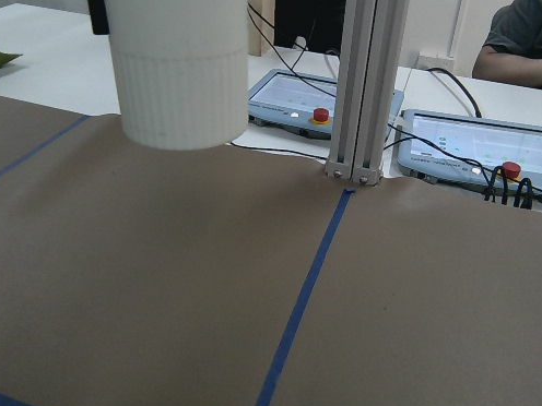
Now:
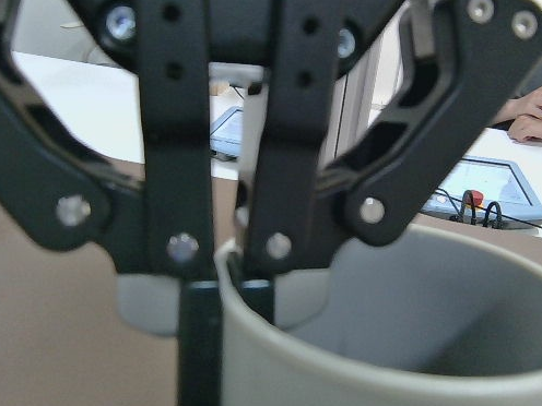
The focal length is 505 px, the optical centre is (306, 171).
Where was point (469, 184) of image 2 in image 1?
[509, 155]
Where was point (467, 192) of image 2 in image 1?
[504, 164]
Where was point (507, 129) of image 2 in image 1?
out of view
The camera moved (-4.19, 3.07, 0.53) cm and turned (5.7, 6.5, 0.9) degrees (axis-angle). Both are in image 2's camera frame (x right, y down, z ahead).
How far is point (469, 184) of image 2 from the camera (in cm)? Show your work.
Same point in image 1: (509, 155)
Lens distortion: small
Without the rotation = (509, 155) rotated by (-5.7, -6.5, -0.9) degrees = (445, 202)
Shift in x = 445 − 469 = -24 px
Pixels from centre = 445 − 306 = 139 px
Depth = (focal length × move right − pixels from centre × move ahead) / shift = (505 × (-4.19) − 139 × 0.53) / (-24) = (-2115.95 − 73.67) / (-24) = -2189.62 / (-24) = 91.2 cm
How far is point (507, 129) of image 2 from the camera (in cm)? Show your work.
Same point in image 1: out of view, so can't triangulate
Depth ≈ 127.6 cm
